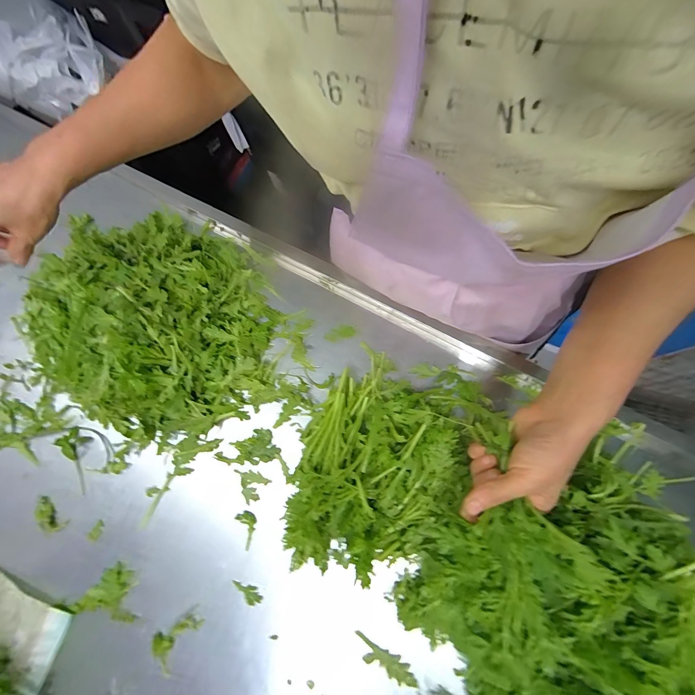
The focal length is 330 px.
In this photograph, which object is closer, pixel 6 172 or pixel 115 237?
pixel 6 172

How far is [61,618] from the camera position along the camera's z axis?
36.9cm

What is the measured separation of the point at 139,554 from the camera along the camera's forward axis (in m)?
0.390

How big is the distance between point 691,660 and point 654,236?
0.312 metres

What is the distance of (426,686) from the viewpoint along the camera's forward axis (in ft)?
1.089

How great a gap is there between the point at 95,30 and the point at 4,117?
34.4 cm

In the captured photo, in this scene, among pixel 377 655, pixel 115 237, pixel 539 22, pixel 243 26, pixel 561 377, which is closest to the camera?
pixel 539 22

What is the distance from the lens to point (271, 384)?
43.2 centimetres

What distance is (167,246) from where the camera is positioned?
1.467ft

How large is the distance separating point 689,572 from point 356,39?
0.452 m

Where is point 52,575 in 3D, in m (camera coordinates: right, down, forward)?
(-0.348, 0.269, 0.383)

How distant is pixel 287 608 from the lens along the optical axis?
371mm

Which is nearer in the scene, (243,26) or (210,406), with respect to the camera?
(243,26)

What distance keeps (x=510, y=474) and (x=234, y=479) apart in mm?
313

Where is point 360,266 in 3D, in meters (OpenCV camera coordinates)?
(0.015, -0.098, 0.395)

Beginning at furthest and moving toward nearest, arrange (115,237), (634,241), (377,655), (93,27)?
1. (93,27)
2. (115,237)
3. (377,655)
4. (634,241)

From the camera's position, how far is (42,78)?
34.04 inches

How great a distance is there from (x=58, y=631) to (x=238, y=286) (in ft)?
1.487

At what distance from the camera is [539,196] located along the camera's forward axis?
0.624ft

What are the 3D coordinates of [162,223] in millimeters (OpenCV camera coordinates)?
(-281, -188, 493)

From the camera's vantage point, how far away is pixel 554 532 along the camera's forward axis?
0.825 feet

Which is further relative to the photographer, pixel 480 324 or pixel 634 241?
pixel 480 324

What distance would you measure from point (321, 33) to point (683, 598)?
46.4cm
